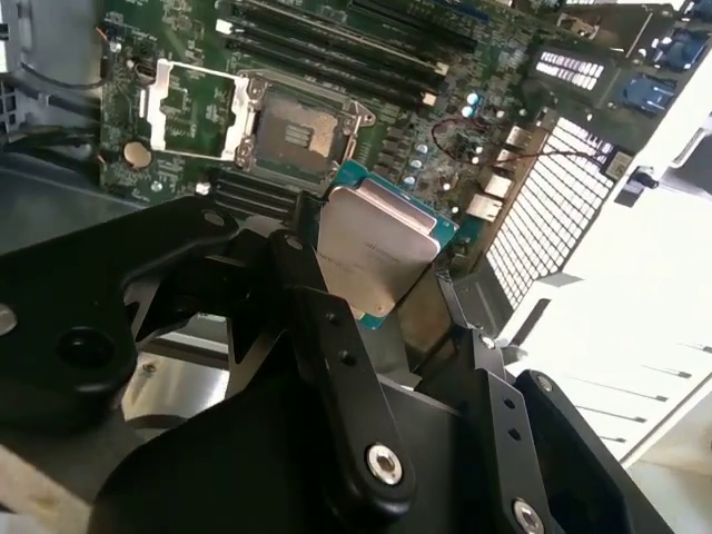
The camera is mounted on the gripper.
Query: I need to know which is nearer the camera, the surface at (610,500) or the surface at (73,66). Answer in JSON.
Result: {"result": "surface at (610,500)"}
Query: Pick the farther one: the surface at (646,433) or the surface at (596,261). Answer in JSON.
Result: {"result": "surface at (646,433)"}
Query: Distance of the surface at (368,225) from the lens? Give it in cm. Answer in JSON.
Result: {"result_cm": 14.1}
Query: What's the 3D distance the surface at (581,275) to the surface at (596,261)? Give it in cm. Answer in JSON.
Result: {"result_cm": 1.0}
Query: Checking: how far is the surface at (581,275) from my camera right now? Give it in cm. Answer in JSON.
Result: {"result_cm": 22.1}
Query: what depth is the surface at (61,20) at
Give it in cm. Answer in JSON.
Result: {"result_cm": 30.9}
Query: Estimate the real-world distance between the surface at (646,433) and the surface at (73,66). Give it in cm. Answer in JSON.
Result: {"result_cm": 71.4}
